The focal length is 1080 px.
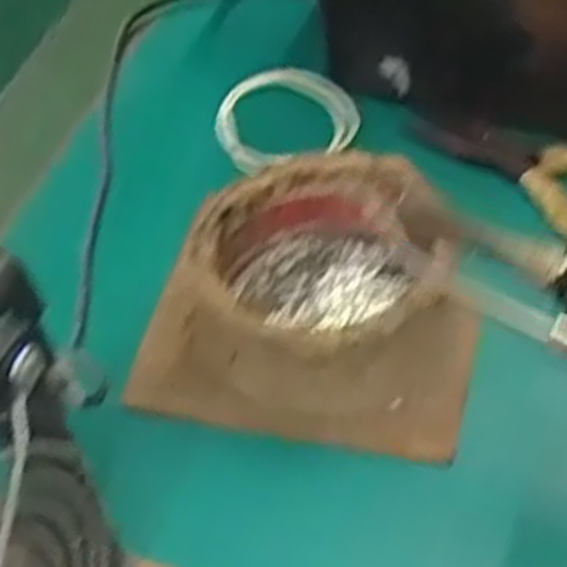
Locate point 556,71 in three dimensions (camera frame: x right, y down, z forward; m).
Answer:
(0.100, -0.078, 0.400)

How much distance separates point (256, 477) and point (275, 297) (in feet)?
0.226

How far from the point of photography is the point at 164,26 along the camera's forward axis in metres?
0.496

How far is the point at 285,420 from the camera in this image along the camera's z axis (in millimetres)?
344

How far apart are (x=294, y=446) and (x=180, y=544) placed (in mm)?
48

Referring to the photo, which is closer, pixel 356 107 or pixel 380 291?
pixel 380 291

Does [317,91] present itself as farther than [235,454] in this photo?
Yes

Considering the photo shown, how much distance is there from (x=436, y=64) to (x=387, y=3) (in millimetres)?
30

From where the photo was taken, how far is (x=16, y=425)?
0.224 m

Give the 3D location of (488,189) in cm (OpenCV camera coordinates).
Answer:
(7.8, -3.6, 41.0)

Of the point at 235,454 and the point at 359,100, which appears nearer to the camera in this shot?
the point at 235,454

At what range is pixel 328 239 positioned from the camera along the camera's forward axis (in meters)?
0.393

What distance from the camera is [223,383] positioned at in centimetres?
35.0

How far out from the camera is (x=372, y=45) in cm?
42.8

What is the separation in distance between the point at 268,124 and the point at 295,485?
168 mm

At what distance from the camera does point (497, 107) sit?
1.382 ft

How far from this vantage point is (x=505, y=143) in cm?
41.9

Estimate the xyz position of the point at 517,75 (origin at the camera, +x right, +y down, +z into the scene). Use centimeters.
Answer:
(8.8, -7.8, 40.9)

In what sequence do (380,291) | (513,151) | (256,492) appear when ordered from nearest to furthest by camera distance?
1. (256,492)
2. (380,291)
3. (513,151)

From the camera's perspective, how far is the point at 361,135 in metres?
0.438

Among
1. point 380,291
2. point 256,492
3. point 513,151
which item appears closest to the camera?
point 256,492

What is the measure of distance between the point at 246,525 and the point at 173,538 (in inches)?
0.88

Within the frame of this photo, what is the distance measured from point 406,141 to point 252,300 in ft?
0.327
